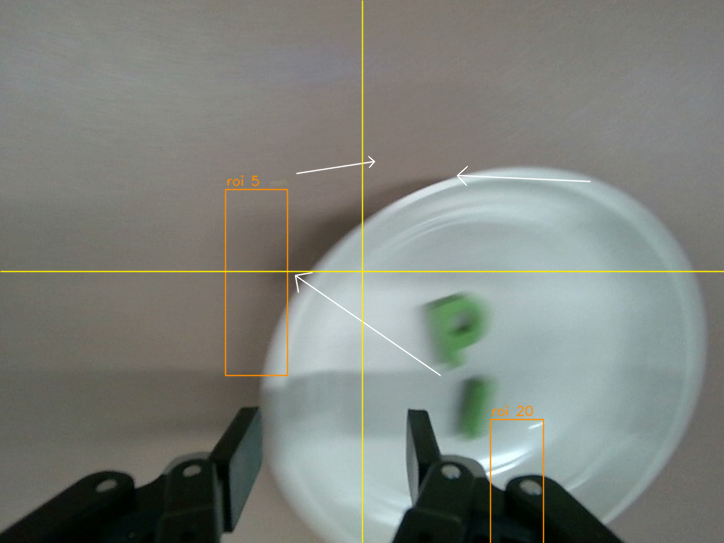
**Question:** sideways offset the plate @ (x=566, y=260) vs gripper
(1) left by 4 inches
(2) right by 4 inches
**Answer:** 2

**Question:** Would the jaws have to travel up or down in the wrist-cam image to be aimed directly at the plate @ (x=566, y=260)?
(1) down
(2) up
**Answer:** 2

